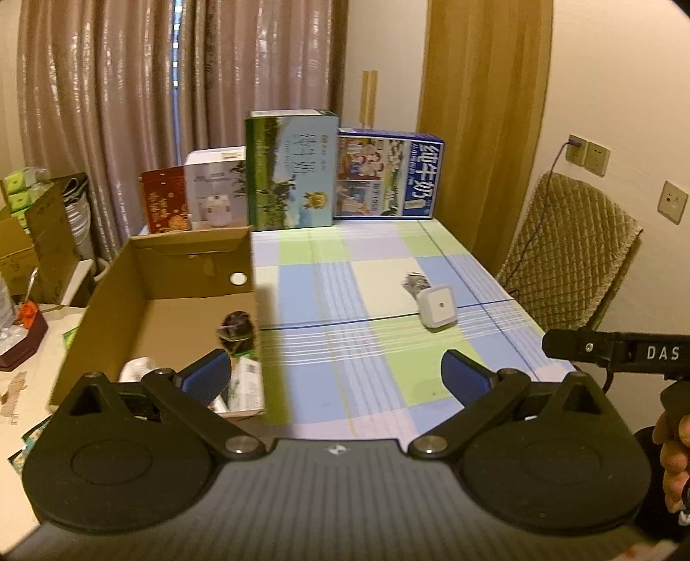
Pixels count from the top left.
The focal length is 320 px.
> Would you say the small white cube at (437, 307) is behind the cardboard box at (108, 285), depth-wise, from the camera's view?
Yes.
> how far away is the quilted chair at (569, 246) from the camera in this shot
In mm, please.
~803 mm.
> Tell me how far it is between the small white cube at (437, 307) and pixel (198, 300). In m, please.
~0.406 m.
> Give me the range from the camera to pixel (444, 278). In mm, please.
~634 mm.
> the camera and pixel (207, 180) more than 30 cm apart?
Yes.
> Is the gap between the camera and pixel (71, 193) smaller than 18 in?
No.
